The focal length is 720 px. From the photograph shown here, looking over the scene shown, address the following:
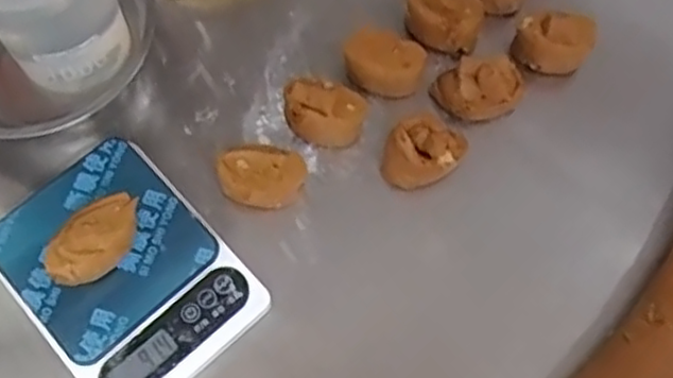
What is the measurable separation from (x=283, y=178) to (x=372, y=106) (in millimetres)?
107

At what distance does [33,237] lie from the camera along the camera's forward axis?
19.76 inches

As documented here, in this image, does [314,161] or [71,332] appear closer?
[71,332]

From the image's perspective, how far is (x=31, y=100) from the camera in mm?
574

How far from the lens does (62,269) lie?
1.509 ft

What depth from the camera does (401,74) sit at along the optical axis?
554mm

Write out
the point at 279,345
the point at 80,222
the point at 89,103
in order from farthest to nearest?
the point at 89,103 → the point at 279,345 → the point at 80,222

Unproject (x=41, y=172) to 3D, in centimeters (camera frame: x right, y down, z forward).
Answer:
(-23.9, -1.3, 58.1)

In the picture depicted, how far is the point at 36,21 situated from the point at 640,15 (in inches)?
19.64

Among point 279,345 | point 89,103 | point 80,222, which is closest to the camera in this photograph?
point 80,222

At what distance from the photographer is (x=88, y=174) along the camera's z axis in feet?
1.698

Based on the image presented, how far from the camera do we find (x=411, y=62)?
1.808 feet

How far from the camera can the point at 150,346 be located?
0.492m

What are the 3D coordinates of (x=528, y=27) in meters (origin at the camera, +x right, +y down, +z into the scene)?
(0.150, -0.127, 0.561)

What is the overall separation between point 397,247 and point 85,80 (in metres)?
0.284

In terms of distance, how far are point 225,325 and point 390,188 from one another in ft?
0.549

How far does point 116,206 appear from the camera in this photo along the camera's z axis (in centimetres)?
47.7

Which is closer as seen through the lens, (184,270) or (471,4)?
(184,270)

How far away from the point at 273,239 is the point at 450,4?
23.2 cm

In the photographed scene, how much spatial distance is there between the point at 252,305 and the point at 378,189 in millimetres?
138

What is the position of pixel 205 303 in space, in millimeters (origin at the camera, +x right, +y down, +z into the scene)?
(-92, 80, 501)

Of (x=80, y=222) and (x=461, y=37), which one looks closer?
(x=80, y=222)

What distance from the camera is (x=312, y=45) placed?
1.957 ft
